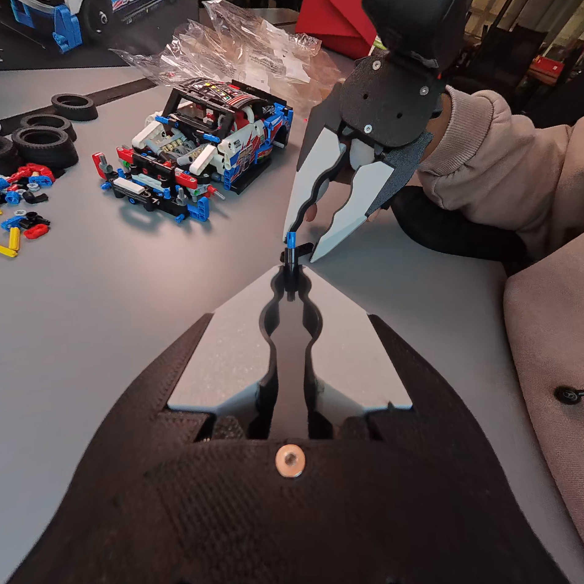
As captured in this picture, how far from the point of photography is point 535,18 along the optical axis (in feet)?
11.728

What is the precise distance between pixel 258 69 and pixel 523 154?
408 millimetres

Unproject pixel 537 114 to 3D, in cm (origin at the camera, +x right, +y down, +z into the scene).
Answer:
(96.4, -69.9, 97.1)

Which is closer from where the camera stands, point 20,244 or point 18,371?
point 18,371

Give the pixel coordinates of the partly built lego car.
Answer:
(214, 139)

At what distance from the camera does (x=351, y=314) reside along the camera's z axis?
0.316 ft

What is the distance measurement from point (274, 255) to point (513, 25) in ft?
19.473

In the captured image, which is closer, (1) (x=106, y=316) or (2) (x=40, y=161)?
(1) (x=106, y=316)

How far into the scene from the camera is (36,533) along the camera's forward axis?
109 mm

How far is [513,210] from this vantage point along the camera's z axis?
28.3 centimetres

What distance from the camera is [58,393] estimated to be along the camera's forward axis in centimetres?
14.0

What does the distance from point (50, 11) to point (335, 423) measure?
60.6 centimetres

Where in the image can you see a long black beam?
(303,249)

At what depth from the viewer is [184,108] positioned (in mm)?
294

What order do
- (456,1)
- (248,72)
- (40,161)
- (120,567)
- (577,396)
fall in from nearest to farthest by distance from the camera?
(120,567)
(456,1)
(577,396)
(40,161)
(248,72)

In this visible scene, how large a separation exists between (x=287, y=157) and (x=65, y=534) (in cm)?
40.8

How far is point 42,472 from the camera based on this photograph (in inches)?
4.74

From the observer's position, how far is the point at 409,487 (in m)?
0.047

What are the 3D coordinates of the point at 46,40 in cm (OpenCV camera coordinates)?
(-34.8, -35.7, 35.1)
